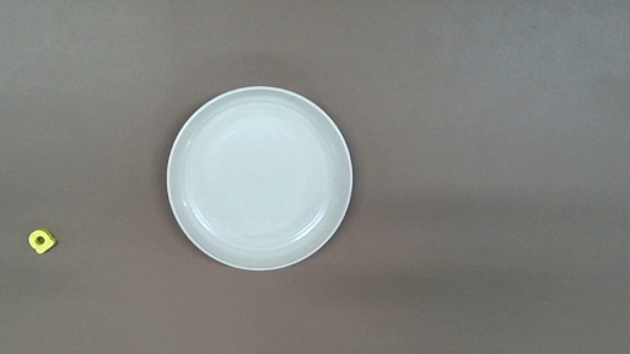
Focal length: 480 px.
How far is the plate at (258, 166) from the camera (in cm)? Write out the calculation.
Physical size ≈ 19.7 cm
Edge pixels: (167, 178), (351, 178)
Size in the image = 351 − 167 = 184 px
Depth = focal length × physical size / size in the image = 480 × 19.7 / 184 = 51.4 cm
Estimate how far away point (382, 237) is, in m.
0.550
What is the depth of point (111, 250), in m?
0.555
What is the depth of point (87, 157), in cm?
52.5
